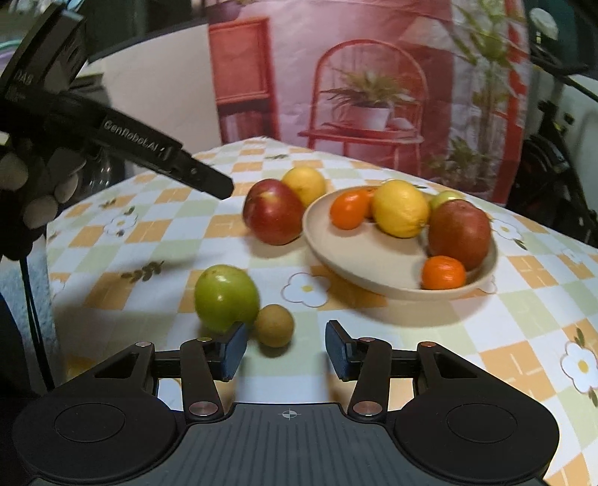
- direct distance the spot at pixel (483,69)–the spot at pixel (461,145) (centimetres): 34.1
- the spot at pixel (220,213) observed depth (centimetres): 34.6
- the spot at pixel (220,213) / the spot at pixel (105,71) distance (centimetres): 134.0
